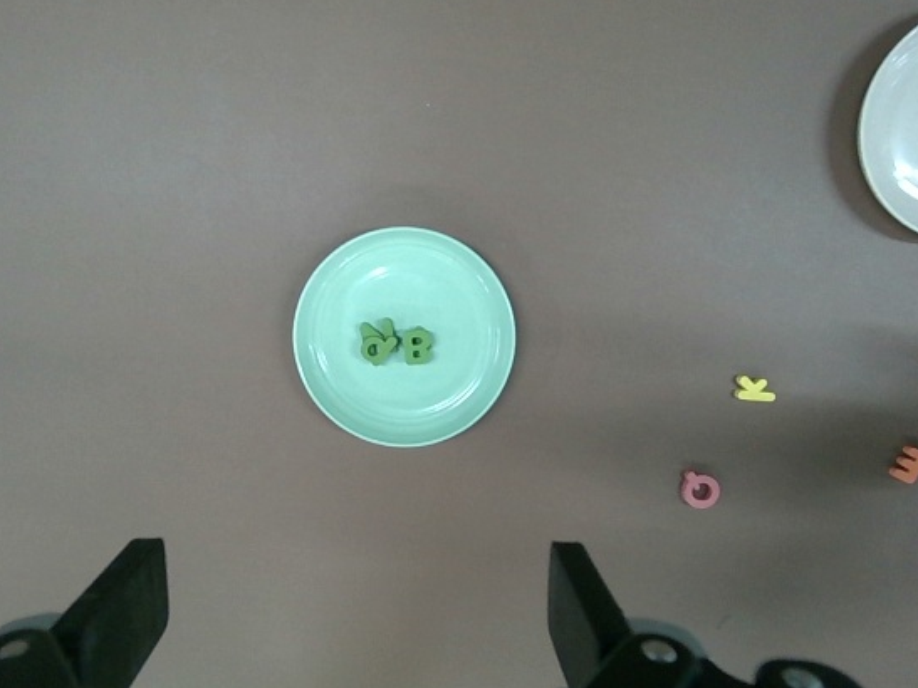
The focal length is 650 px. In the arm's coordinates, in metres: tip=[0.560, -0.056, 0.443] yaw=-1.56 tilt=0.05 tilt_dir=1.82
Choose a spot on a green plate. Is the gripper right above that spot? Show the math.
Green plate: at (413, 276)
Spot straight below the gripper: (409, 354)
Offset right in the picture ≈ 0.005 m
Offset up in the picture ≈ 0.070 m
Picture right, in the arm's axes = (cos(yaw), sin(yaw)) = (cos(-1.56), sin(-1.56)) = (0.011, -1.000)
Picture up, in the arm's axes = (-sin(yaw), cos(yaw)) = (1.000, 0.011)
Move = offset right * picture right + offset up * picture up = 0.005 * (0.011, -1.000) + 0.070 * (1.000, 0.011) = (0.070, -0.004) m
New position = tip + move = (0.560, -0.056) + (0.070, -0.004) = (0.630, -0.060) m
Length of the move = sqrt(0.070^2 + (-0.004)^2) = 0.070 m
Lined up (within 0.02 m)? 0.070 >= 0.02, so no
